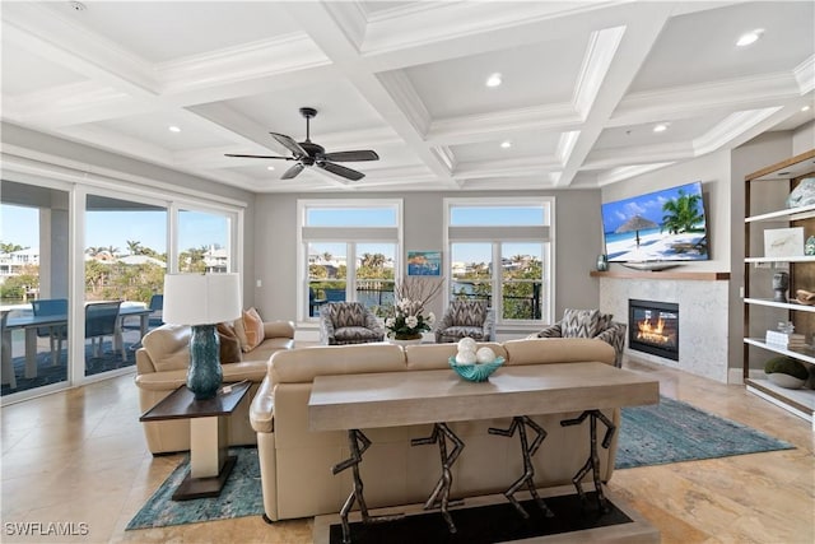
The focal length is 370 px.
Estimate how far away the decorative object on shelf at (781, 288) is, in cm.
397.3
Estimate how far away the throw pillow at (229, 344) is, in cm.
310.9
